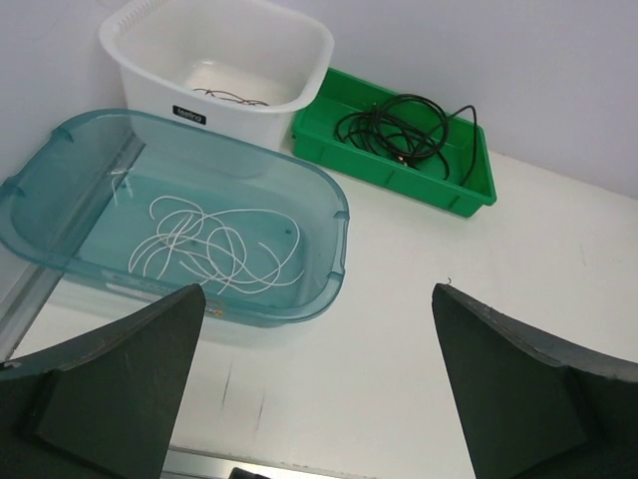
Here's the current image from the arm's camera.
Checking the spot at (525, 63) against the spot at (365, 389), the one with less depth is the spot at (365, 389).
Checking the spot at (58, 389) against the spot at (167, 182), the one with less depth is the spot at (58, 389).
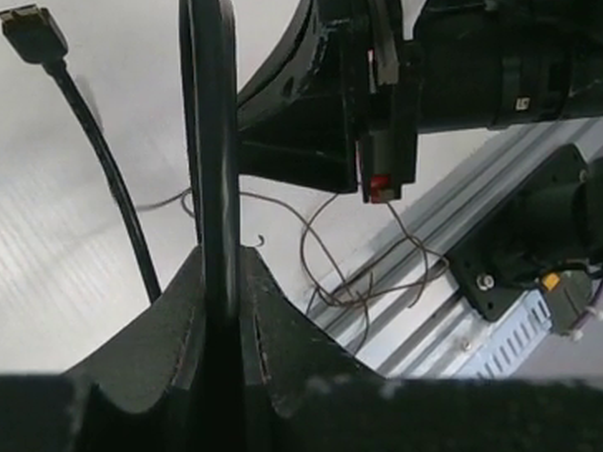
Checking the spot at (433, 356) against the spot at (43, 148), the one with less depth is the spot at (43, 148).
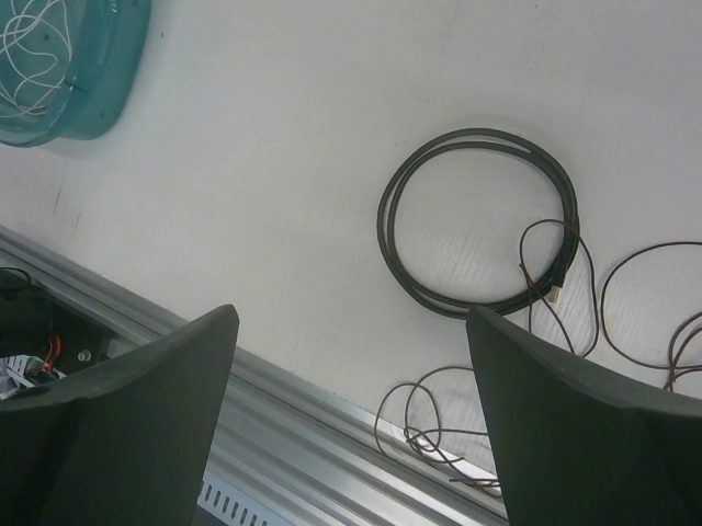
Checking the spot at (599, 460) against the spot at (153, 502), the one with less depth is the spot at (599, 460).
